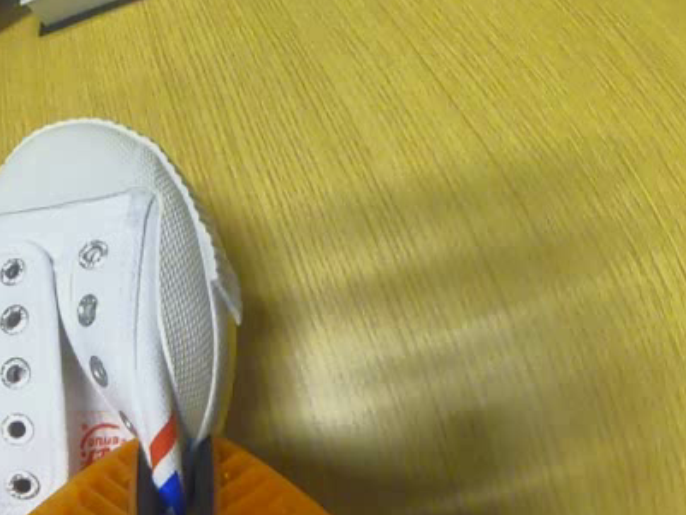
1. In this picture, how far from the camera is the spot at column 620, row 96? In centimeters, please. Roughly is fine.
25 cm
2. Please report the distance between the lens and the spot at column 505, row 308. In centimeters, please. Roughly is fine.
23 cm
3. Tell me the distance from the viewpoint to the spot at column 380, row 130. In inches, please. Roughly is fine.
10 in
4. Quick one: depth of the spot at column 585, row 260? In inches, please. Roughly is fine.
9 in
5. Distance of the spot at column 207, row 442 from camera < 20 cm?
Yes
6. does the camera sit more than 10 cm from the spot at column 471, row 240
Yes
